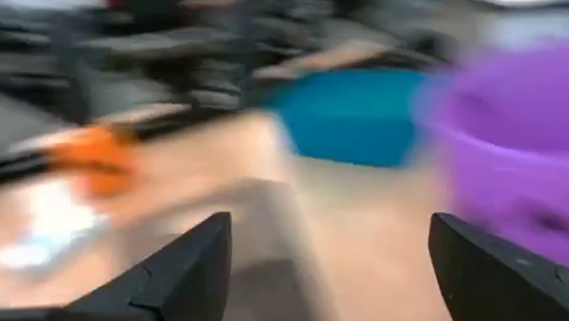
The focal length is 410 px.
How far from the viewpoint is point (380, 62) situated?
70.0 cm

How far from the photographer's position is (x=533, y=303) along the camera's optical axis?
6.6 centimetres

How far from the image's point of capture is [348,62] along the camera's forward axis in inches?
28.86

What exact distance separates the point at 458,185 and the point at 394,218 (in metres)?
0.143

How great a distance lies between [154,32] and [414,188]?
28.6cm

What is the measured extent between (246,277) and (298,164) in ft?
0.608

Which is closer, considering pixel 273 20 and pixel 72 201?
pixel 273 20

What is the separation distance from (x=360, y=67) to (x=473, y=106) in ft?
1.342

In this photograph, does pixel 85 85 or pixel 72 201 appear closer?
pixel 85 85

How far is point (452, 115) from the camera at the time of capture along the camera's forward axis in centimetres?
31.6

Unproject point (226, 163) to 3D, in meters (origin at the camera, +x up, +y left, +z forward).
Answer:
(-0.004, 0.079, 0.557)

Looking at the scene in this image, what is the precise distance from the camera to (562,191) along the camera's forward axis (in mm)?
195

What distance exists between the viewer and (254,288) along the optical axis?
1.131 feet

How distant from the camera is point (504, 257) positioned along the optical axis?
0.249 feet

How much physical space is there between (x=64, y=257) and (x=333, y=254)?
0.304 m

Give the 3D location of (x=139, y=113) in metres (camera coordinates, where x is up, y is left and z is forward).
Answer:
(0.088, 0.269, 0.760)

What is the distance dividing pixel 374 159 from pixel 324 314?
0.650 ft

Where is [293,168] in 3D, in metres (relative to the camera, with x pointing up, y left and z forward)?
(-0.010, -0.011, 0.502)

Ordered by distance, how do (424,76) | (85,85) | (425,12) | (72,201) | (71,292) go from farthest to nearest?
(425,12)
(72,201)
(424,76)
(71,292)
(85,85)

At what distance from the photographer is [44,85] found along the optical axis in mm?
230

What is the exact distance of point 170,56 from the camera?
0.248 metres

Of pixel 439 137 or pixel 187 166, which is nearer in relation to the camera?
pixel 439 137

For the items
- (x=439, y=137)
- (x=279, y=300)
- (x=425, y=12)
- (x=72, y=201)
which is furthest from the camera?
(x=425, y=12)
